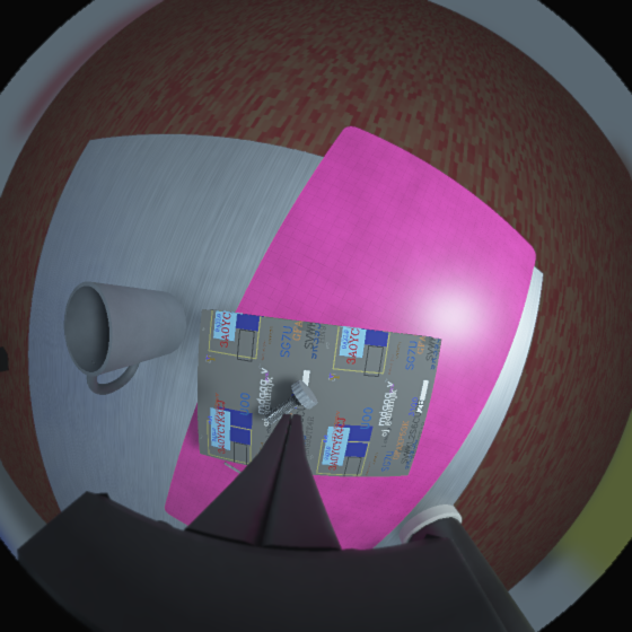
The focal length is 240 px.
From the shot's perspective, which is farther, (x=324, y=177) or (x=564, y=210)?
(x=564, y=210)

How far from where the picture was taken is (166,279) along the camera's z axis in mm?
211

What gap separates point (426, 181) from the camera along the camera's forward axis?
0.212 metres

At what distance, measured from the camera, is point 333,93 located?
0.817 m

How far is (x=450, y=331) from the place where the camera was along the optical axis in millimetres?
214

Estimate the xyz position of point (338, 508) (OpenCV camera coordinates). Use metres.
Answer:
(0.026, 0.225, 0.217)

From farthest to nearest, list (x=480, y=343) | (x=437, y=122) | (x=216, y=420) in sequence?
(x=437, y=122), (x=480, y=343), (x=216, y=420)

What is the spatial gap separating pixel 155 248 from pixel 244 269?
110mm

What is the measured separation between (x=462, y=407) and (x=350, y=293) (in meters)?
0.177

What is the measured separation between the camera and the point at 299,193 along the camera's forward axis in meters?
0.211

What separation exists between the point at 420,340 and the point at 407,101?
135.2 centimetres

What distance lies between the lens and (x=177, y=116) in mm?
806

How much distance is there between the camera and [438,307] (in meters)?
0.214

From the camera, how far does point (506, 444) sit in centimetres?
86.0

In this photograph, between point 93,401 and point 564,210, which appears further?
point 564,210

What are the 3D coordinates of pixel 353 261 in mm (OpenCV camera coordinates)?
(34, -50, 212)

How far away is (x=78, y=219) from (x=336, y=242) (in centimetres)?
37.5
